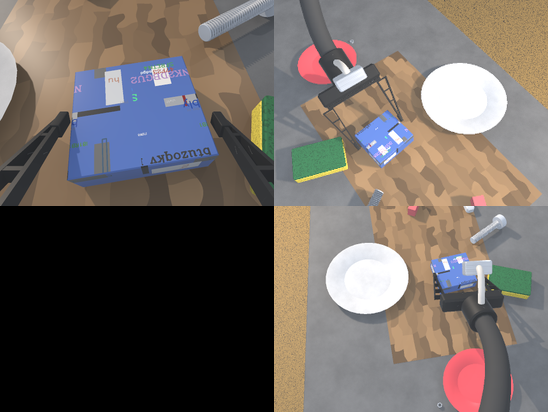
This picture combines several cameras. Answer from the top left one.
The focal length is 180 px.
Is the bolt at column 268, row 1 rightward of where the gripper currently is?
yep
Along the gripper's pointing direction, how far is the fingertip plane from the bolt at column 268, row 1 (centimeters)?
11.7 cm from the fingertips.
